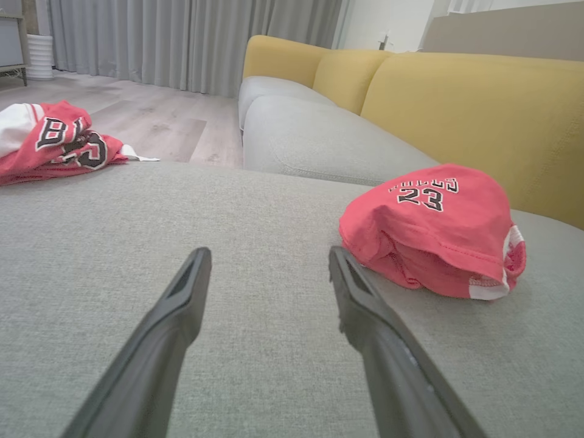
[request] please estimate depth for the garment at (435, 229)
I need it in mm. Answer in JSON.
[reply] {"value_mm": 233}
[request] Depth of the spot at (486, 420) from the viewer in mm? Answer in JSON.
[reply] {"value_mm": 184}
[request] How far back from the spot at (384, 331) is the spot at (83, 230) along the optical axis in mm? Answer in JSON.
[reply] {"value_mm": 170}
[request] What depth would a depth sensor at the camera report for the spot at (369, 19) in mm? Answer in JSON.
[reply] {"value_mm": 2540}
